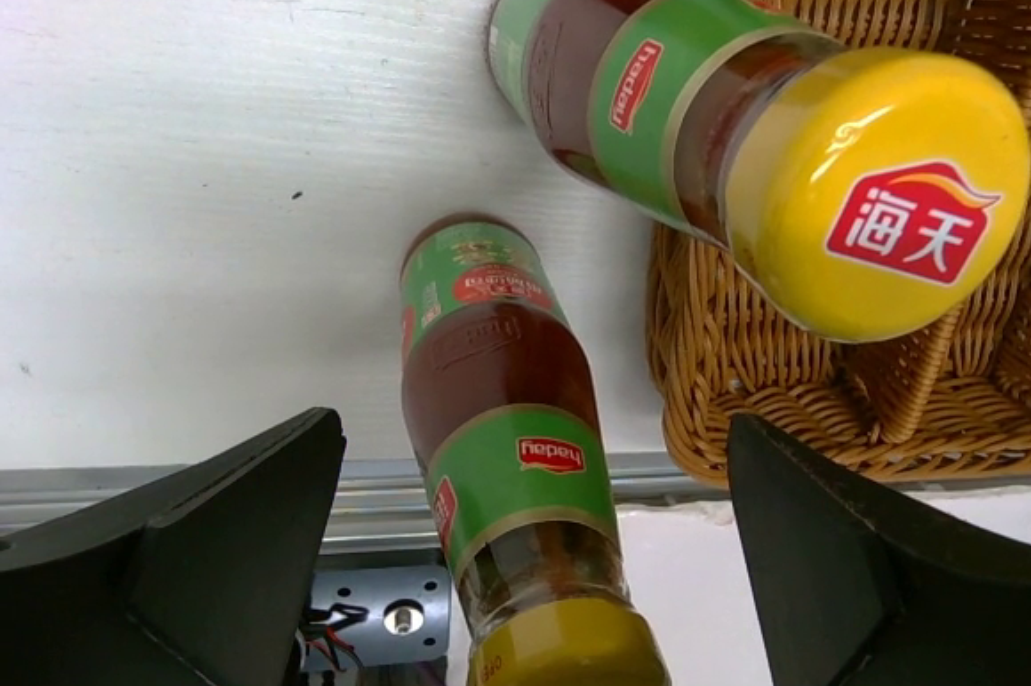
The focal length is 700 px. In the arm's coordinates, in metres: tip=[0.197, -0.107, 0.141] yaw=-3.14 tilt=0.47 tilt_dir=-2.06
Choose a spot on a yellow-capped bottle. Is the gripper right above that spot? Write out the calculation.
Yellow-capped bottle: pixel (859, 178)
Going straight down, the gripper lands at: (530, 428)
Error right in the image ≈ 0.024 m
Error up in the image ≈ 0.066 m
Image right, in the arm's axes = (cos(yaw), sin(yaw)) = (cos(-3.14), sin(-3.14)) = (-1.000, -0.002)
Image up, in the arm's axes = (-sin(yaw), cos(yaw)) = (0.002, -1.000)
Move = error right · image right + error up · image up = 0.024 · (-1.000, -0.002) + 0.066 · (0.002, -1.000) = (-0.024, -0.066) m
Target = tip + move = (0.197, -0.107) + (-0.024, -0.066) = (0.173, -0.173) m
Distance to move = √((-0.024)² + (-0.066)²) = 0.070 m
Lined up (within 0.02 m)? 0.070 ≥ 0.02, so no
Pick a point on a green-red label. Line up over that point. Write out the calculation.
Green-red label: pixel (523, 466)
Going straight down, the gripper lands at: (530, 428)
Error right in the image ≈ -0.004 m
Error up in the image ≈ -0.001 m
Image right, in the arm's axes = (cos(yaw), sin(yaw)) = (cos(-3.14), sin(-3.14)) = (-1.000, -0.002)
Image up, in the arm's axes = (-sin(yaw), cos(yaw)) = (0.002, -1.000)
Move = error right · image right + error up · image up = -0.004 · (-1.000, -0.002) + (-0.001) · (0.002, -1.000) = (0.004, 0.001) m
Target = tip + move = (0.197, -0.107) + (0.004, 0.001) = (0.201, -0.106) m
Distance to move = √(0.004² + 0.001²) = 0.004 m
Lined up before the move (within 0.02 m)? 0.004 < 0.02, so yes
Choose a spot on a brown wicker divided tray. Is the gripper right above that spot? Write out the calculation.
Brown wicker divided tray: pixel (1021, 382)
Going straight down, the gripper lands at: (530, 428)
Error right in the image ≈ 0.251 m
Error up in the image ≈ -0.078 m, ignoring height (the point only appears above the landing spot because of the viewpoint)
Image right, in the arm's axes = (cos(yaw), sin(yaw)) = (cos(-3.14), sin(-3.14)) = (-1.000, -0.002)
Image up, in the arm's axes = (-sin(yaw), cos(yaw)) = (0.002, -1.000)
Move = error right · image right + error up · image up = 0.251 · (-1.000, -0.002) + (-0.078) · (0.002, -1.000) = (-0.251, 0.077) m
Target = tip + move = (0.197, -0.107) + (-0.251, 0.077) = (-0.054, -0.030) m
Distance to move = √((-0.251)² + 0.077²) = 0.263 m
Lined up (within 0.02 m)? 0.263 ≥ 0.02, so no
